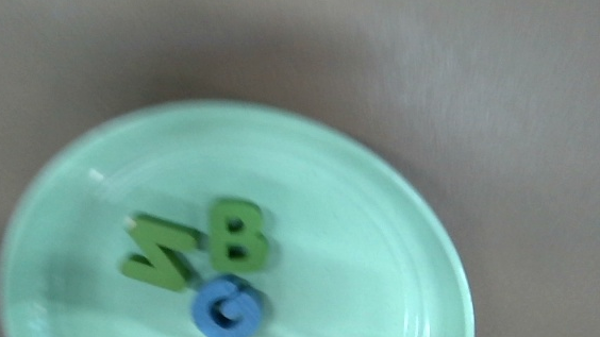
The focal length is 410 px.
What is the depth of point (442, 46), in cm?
14.6
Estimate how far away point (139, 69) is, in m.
0.162
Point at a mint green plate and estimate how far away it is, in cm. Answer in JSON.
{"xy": [362, 281], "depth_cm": 17.3}
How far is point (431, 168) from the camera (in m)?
0.161
